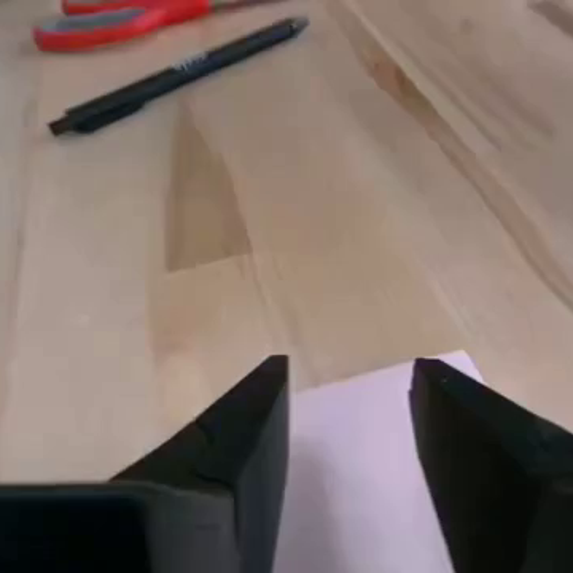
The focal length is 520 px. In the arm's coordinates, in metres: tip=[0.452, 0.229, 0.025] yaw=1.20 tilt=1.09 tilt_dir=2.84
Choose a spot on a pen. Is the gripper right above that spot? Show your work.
Pen: pixel (179, 72)
Where the gripper would land: (364, 439)
Offset right in the image ≈ -0.078 m
Offset up in the image ≈ 0.191 m
Image right, in the arm's axes = (cos(yaw), sin(yaw)) = (cos(1.20), sin(1.20)) = (0.362, 0.932)
Image up, in the arm's axes = (-sin(yaw), cos(yaw)) = (-0.932, 0.362)
Move = offset right * image right + offset up * image up = -0.078 * (0.362, 0.932) + 0.191 * (-0.932, 0.362) = (-0.206, -0.004) m
Goal = tip + move = (0.452, 0.229) + (-0.206, -0.004) = (0.246, 0.225) m
Distance to move = sqrt((-0.206)^2 + (-0.004)^2) = 0.206 m
Lined up (within 0.02 m)? 0.206 >= 0.02, so no
